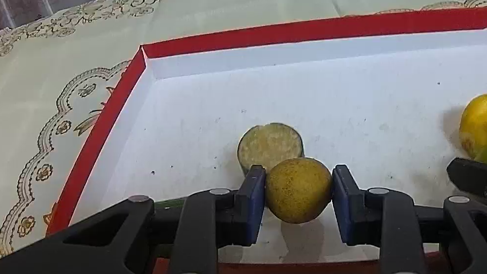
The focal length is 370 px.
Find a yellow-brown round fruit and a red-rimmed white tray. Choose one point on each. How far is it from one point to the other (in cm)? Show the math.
Yellow-brown round fruit: at (297, 184), depth ≈ 13.4 cm
Red-rimmed white tray: at (374, 93), depth ≈ 26.0 cm
Difference across the image ≈ 6.3 cm
Depth difference = 26.0 - 13.4 = 12.6 cm
Distance = √(difference across the image² + depth difference²) = √(6.3² + 12.6²) = 14.1 cm
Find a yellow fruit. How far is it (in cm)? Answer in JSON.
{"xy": [477, 122], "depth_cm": 20.0}
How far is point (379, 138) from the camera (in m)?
0.228
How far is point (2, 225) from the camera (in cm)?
19.2
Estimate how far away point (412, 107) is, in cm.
24.5
